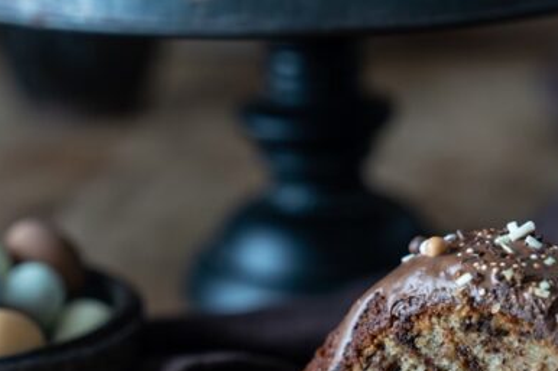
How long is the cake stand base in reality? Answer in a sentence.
The length of the cake stand base is about 10.5 cm.
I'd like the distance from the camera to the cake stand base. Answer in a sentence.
The cake stand base has a depth from the camera of 88.6 cm.
